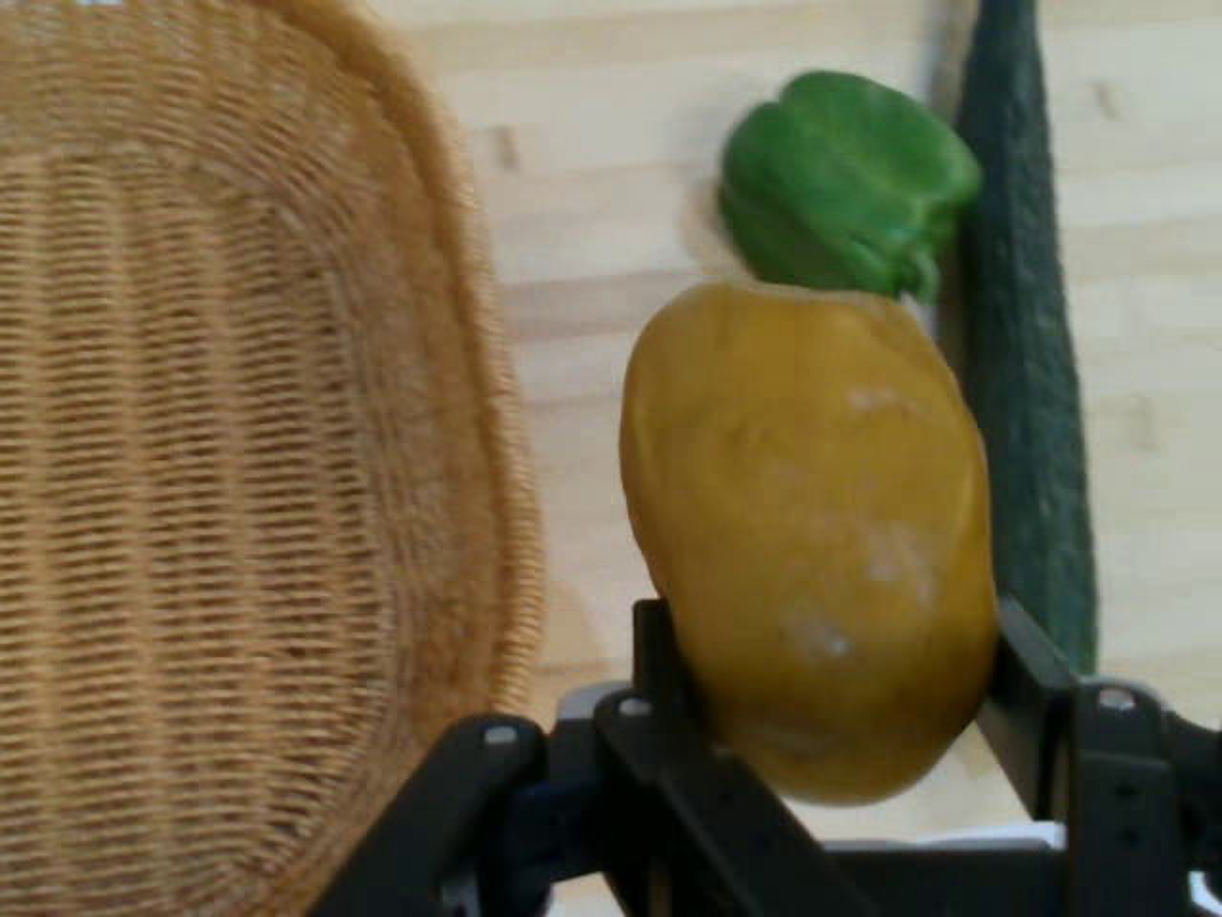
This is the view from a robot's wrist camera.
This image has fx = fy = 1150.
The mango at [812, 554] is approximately 4.9 centimetres in width.
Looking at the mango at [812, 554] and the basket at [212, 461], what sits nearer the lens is the mango.
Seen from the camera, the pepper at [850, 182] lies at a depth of 37.5 centimetres.
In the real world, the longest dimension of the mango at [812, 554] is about 7.5 centimetres.
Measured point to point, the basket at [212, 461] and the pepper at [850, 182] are 22.6 centimetres apart.
